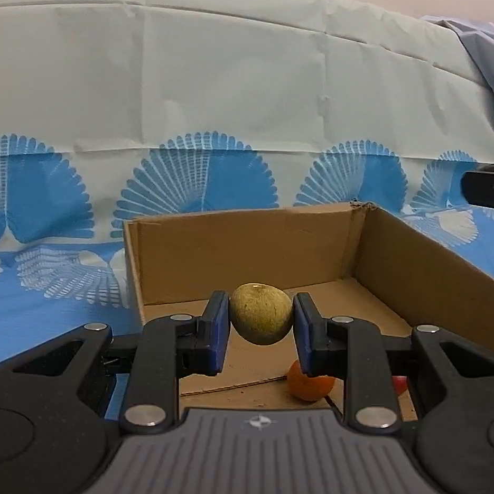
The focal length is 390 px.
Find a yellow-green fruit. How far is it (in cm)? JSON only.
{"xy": [261, 309], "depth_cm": 14.2}
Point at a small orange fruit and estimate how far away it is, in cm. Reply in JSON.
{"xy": [307, 388], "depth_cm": 29.1}
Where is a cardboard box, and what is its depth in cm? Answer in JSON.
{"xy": [360, 262], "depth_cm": 47.7}
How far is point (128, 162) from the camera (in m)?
0.532
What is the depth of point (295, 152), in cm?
66.3
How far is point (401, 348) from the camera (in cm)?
9.4
